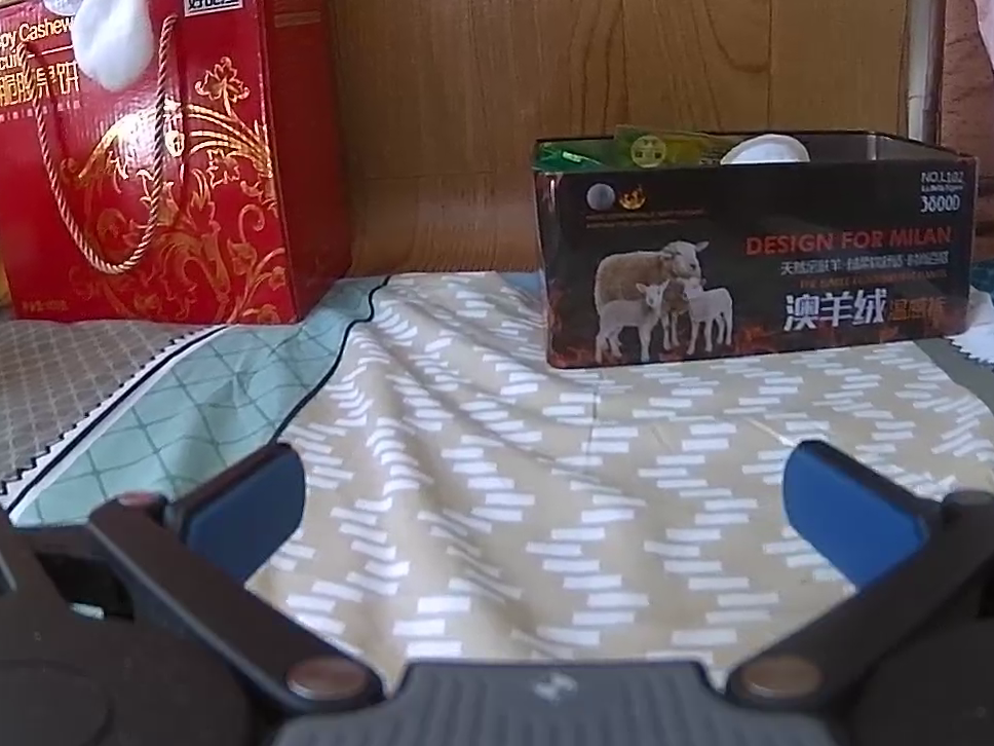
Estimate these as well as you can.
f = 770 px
Query: Can the hand, opened 18 centimetres, get around the black tin at (757, 249)?
(a) No
(b) Yes
Result: b
Query: What is the distance between the camera and the black tin at (757, 249)?
(a) 58.8 centimetres
(b) 16.1 centimetres
(c) 112.5 centimetres
(d) 30.8 centimetres
Result: d
